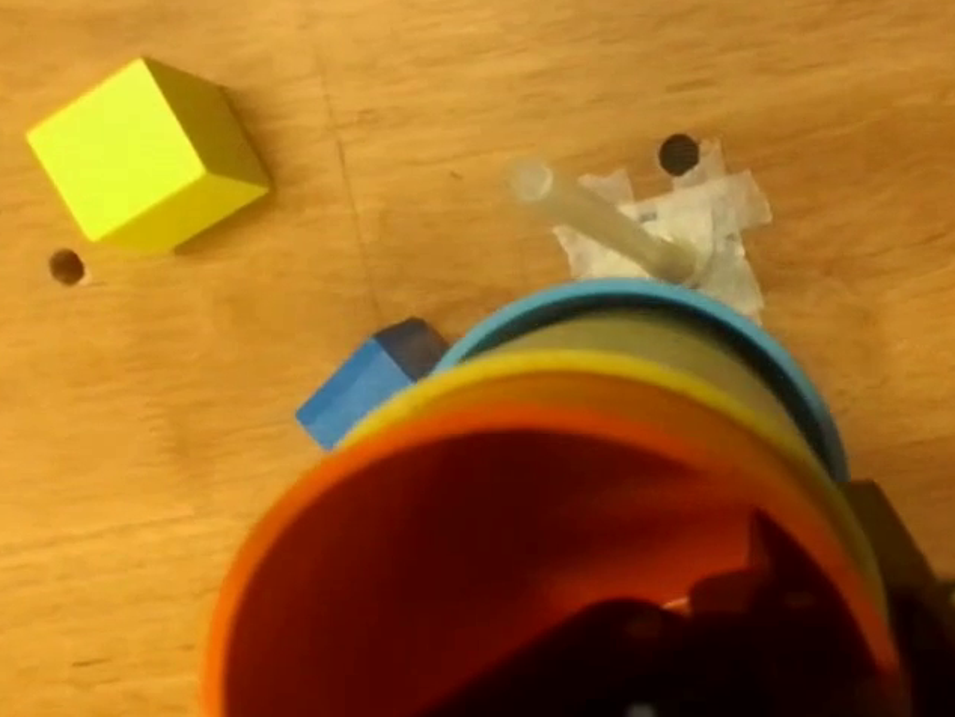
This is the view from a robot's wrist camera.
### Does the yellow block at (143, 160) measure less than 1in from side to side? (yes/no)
No

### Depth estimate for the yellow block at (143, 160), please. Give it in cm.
24.3

